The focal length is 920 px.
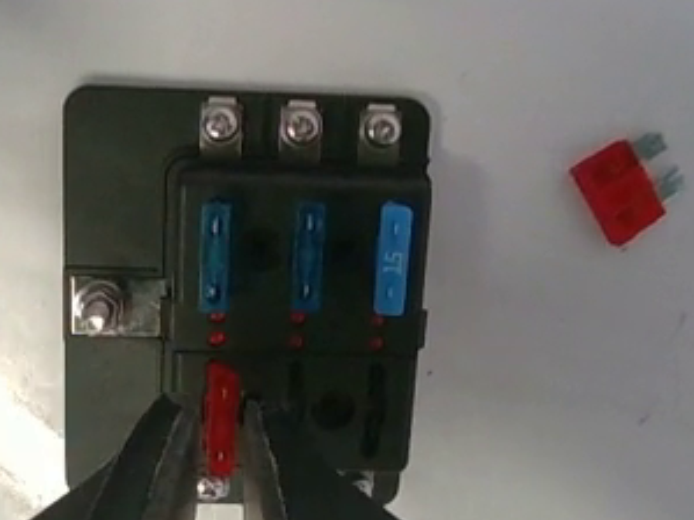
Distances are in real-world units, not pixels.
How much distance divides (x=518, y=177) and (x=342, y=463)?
0.067m

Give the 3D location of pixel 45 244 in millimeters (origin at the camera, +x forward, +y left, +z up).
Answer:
(179, 61, 3)

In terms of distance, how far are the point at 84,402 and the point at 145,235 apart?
3.7cm

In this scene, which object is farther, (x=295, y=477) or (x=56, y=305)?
(x=56, y=305)

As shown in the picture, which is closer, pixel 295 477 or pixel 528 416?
pixel 295 477

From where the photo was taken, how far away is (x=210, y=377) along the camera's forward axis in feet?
0.539

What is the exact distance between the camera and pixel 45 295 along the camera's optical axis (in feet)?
0.595

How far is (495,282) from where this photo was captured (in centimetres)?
19.4

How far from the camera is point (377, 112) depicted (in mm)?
178

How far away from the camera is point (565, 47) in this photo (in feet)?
0.611

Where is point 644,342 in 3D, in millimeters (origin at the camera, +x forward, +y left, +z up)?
(200, -62, -18)

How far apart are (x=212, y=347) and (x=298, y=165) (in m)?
0.037

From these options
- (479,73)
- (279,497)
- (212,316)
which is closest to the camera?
(279,497)

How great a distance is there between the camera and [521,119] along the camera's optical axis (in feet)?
0.616

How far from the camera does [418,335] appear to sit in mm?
171

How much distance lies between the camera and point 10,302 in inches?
7.11

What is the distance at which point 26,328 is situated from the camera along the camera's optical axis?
0.182m

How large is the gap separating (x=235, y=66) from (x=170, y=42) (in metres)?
0.013

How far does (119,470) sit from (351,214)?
7.7cm

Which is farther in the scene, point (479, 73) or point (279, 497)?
point (479, 73)

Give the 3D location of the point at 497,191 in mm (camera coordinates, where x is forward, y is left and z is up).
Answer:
(190, -30, 14)

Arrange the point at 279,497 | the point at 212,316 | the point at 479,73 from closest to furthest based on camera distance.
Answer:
1. the point at 279,497
2. the point at 212,316
3. the point at 479,73
